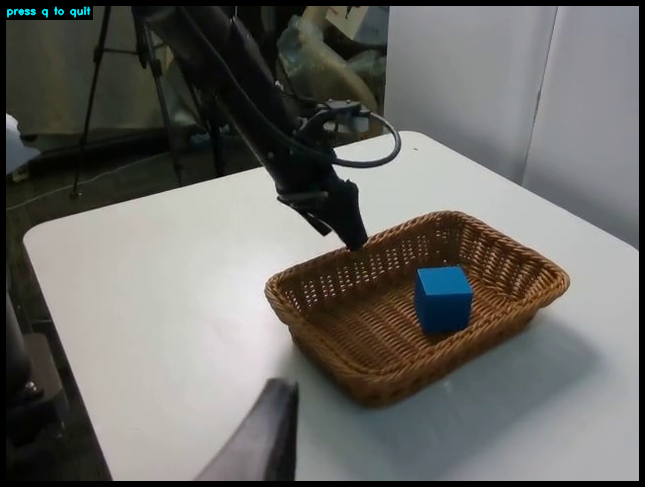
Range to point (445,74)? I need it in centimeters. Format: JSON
{"answer_cm": 110}

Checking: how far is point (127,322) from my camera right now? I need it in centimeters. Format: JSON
{"answer_cm": 69}

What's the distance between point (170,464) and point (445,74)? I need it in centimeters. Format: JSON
{"answer_cm": 85}

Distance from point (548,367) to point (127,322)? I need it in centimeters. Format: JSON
{"answer_cm": 46}

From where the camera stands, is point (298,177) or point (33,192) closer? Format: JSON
{"answer": "point (298,177)"}

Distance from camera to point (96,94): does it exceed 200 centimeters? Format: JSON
{"answer": true}

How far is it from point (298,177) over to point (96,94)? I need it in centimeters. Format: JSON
{"answer_cm": 229}

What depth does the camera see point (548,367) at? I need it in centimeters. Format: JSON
{"answer_cm": 64}

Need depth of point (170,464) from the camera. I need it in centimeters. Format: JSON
{"answer_cm": 54}

